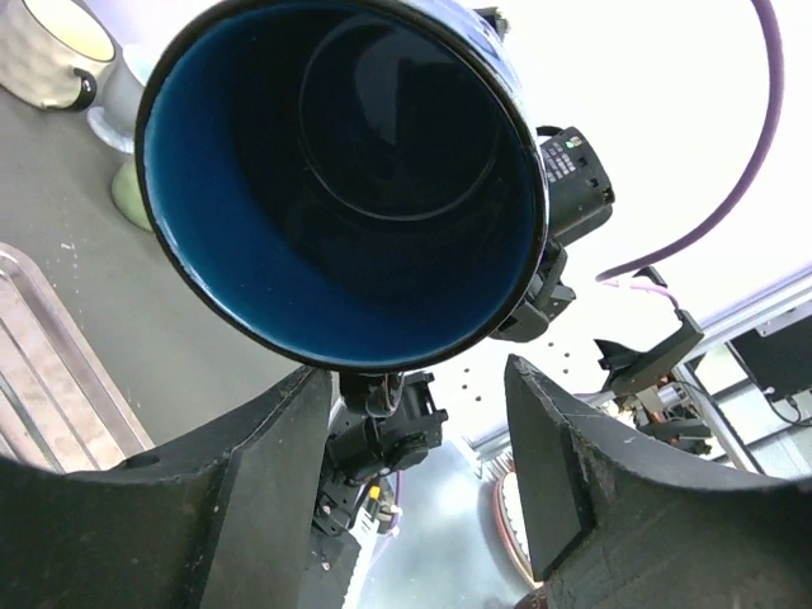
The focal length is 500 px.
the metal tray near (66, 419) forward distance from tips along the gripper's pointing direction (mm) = 88
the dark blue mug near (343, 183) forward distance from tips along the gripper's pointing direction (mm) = 58
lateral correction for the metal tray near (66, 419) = left
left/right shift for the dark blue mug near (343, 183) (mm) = left 25
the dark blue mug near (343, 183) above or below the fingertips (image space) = above
